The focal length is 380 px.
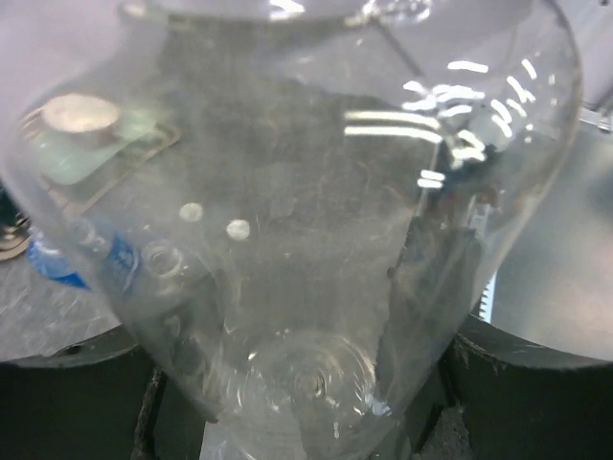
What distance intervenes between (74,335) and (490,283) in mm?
542

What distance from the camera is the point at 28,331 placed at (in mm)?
435

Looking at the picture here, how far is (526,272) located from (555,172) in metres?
0.22

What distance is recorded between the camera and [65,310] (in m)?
0.45

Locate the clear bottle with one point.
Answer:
(306,240)

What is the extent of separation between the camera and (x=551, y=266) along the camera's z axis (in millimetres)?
551

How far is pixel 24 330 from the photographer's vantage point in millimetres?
435

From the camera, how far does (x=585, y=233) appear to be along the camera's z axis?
1.928 feet

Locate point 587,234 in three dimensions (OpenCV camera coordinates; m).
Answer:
(0.437, 0.003, 0.588)

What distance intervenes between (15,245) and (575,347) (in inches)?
29.37

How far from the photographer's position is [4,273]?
18.27 inches

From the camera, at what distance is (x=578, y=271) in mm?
552

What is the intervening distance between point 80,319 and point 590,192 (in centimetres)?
79.4

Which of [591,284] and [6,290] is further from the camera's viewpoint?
[591,284]

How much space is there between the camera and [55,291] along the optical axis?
0.46 m

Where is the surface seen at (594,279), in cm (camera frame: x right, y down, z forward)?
(41.7, 7.0, 54.8)
